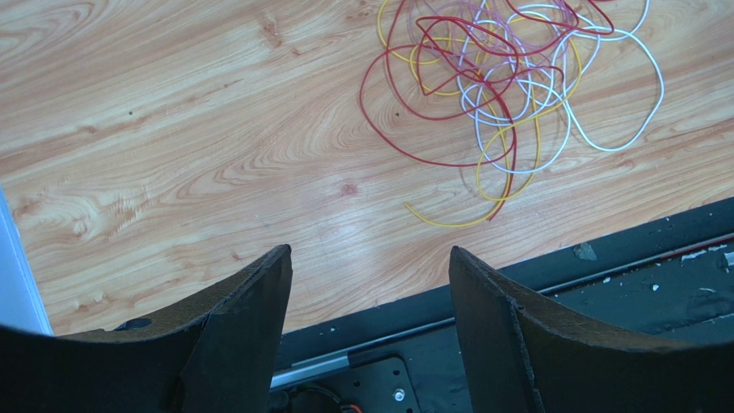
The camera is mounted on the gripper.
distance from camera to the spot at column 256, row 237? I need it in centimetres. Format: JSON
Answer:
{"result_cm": 36.9}
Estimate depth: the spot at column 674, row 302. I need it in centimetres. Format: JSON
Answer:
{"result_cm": 34.1}
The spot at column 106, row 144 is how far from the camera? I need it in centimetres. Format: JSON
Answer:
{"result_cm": 37.5}
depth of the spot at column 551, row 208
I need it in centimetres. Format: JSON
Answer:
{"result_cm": 34.7}
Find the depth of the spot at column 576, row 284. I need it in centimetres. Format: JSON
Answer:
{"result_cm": 35.1}
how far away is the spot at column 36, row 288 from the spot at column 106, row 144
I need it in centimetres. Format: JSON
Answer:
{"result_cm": 17.1}
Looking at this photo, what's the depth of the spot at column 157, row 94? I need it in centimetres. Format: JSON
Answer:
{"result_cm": 36.9}
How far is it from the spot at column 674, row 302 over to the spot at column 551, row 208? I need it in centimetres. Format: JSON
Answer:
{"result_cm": 14.2}
